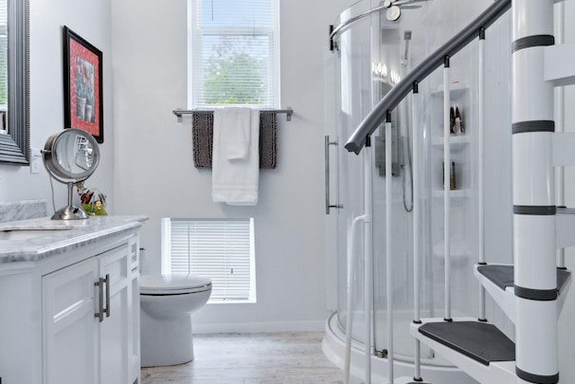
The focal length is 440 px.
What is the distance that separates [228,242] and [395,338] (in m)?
1.37

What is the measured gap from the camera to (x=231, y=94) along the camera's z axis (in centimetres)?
311

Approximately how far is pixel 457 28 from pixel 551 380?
1831 mm

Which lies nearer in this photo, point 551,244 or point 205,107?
point 551,244

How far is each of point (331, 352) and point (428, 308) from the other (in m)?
0.65

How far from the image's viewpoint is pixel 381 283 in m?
2.35

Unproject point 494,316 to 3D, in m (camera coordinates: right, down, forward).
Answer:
(1.00, 0.60, 2.14)

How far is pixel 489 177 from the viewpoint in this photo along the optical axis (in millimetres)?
2239

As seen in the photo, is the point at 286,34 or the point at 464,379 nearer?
the point at 464,379

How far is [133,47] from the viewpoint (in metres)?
3.02

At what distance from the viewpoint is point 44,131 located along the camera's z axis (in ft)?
7.08

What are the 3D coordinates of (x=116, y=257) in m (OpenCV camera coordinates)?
(-0.62, 0.24, 1.60)

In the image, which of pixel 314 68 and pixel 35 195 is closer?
pixel 35 195

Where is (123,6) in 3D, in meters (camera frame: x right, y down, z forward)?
(-1.12, -1.27, 3.01)

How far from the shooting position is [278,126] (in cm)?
304

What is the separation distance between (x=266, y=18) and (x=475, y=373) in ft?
8.70

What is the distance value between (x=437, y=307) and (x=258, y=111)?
5.28ft

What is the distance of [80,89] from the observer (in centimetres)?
253

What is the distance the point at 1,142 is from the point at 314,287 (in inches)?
80.8

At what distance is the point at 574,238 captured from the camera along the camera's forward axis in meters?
1.14

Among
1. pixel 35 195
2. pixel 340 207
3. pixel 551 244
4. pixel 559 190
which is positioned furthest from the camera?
pixel 340 207

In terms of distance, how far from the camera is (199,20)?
3089mm

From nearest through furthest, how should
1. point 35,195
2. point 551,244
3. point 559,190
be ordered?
point 551,244
point 559,190
point 35,195
